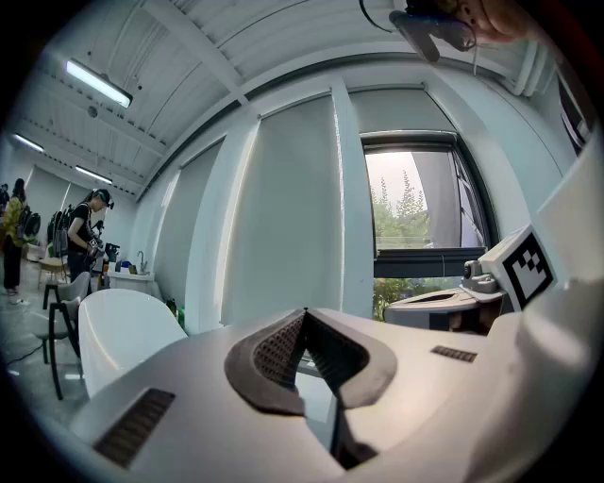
Say which is more distant from the camera: the upright bottle at x=179, y=317 or the point at x=230, y=114. Tell me briefly. I'd go with the point at x=230, y=114.
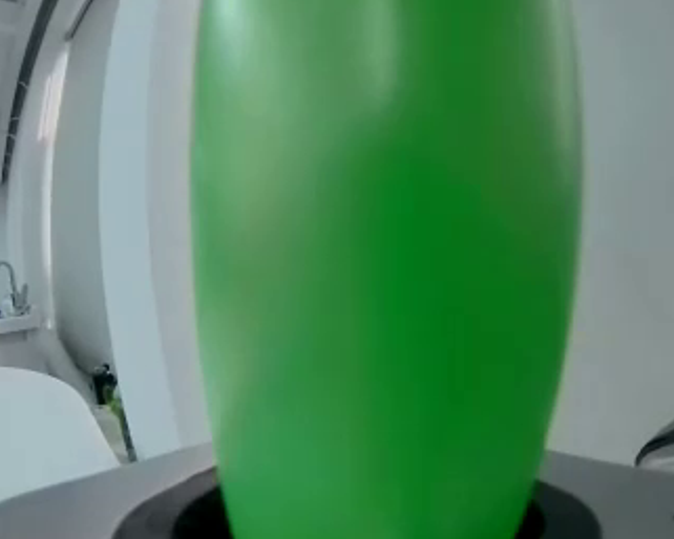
Say which is more distant from the camera: the point at x=61, y=145 or the point at x=179, y=305. Tell me briefly. I'd go with the point at x=61, y=145.
